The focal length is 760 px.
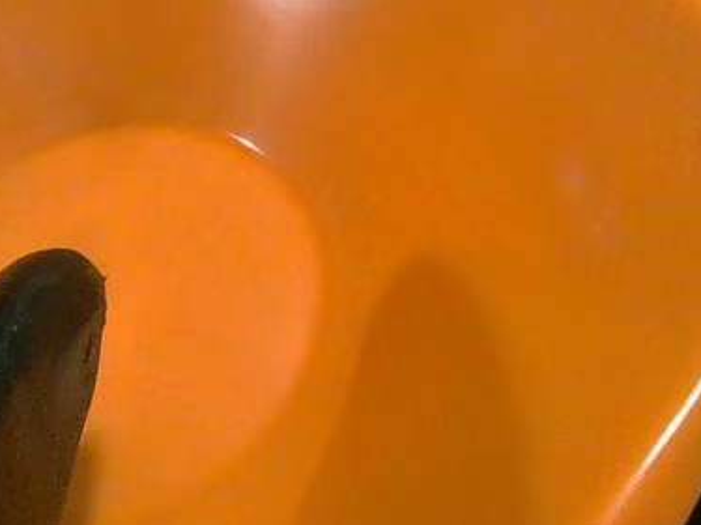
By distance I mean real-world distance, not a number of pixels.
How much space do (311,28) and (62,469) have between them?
0.090 meters

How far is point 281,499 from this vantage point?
0.371 ft

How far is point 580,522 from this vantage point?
65 millimetres

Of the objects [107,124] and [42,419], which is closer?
[42,419]

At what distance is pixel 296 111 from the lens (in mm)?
143

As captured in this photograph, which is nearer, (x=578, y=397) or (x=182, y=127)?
(x=578, y=397)

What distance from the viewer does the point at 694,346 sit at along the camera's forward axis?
0.228ft

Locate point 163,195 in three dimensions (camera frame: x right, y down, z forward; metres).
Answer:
(-0.037, -0.013, 0.148)

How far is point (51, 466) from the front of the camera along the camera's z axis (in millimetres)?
81

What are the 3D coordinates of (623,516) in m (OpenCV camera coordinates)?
(0.022, 0.021, 0.064)

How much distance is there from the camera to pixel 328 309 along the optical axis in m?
0.132

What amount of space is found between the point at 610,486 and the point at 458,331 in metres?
0.039

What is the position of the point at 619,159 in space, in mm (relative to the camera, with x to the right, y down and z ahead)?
(30, -12, 88)

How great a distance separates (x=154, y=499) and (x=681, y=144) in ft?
0.295

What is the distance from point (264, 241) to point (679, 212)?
0.079 m

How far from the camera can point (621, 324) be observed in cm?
7.8

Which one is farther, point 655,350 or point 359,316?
point 359,316

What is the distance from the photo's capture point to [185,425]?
0.409 ft

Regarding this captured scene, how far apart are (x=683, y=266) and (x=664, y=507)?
2.3cm

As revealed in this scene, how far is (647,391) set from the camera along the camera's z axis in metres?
0.070
